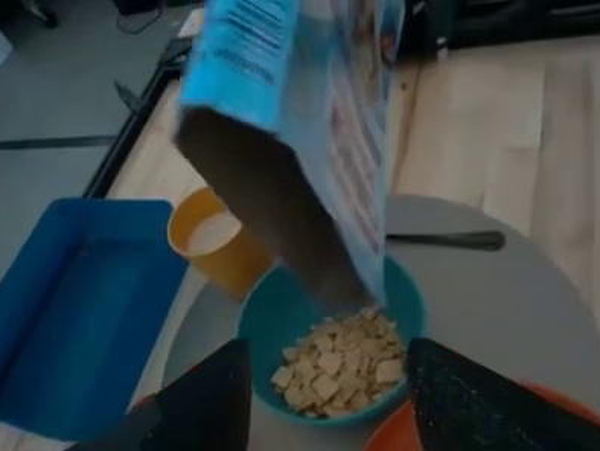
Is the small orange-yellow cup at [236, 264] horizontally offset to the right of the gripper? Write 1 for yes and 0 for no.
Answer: 0
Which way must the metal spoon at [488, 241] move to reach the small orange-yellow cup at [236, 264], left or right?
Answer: Left
